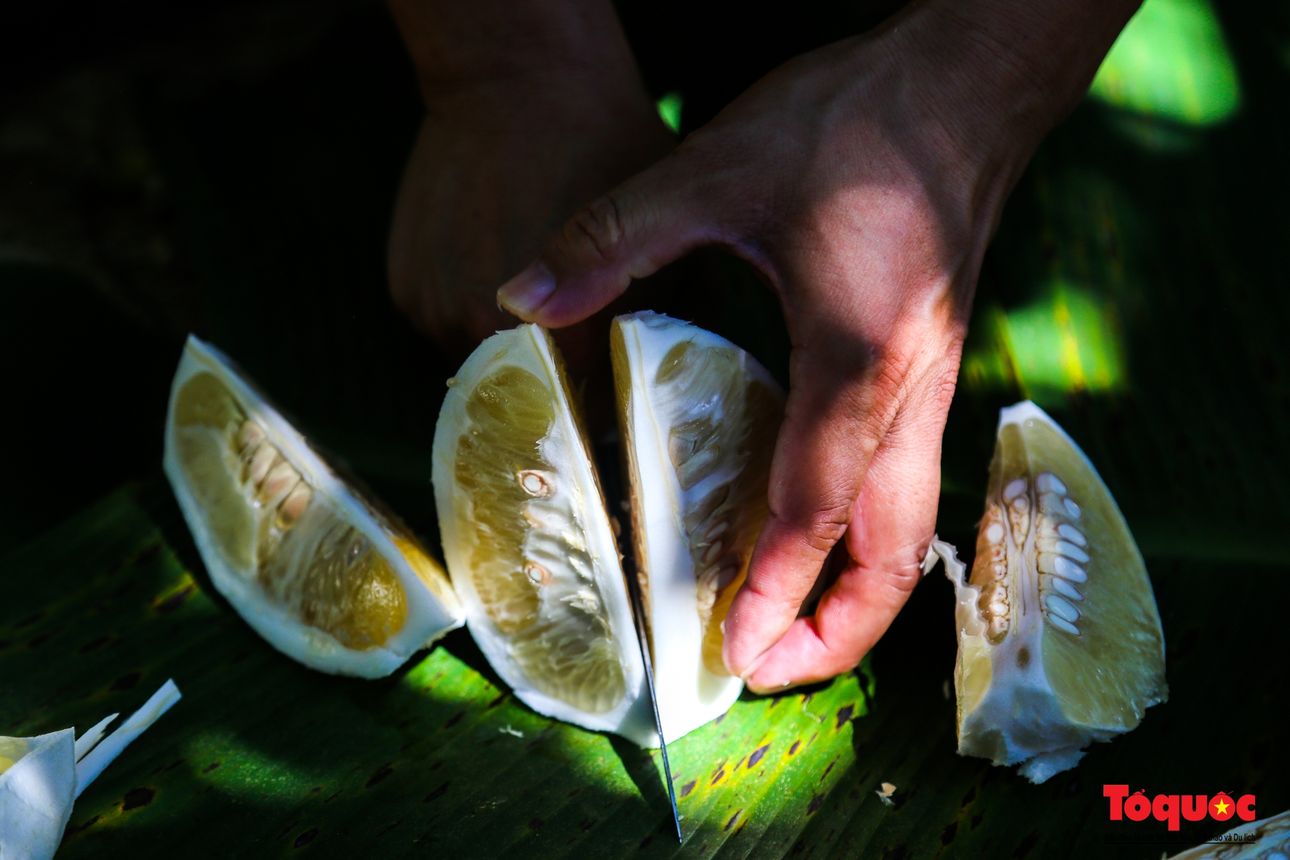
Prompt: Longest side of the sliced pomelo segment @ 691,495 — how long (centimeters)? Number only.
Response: 10.3

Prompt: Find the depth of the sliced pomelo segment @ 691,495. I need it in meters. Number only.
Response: 0.251

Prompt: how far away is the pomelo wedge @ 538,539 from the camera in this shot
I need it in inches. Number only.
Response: 10.4

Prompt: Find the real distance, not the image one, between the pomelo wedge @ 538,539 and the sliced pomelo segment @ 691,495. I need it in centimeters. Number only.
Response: 4.4

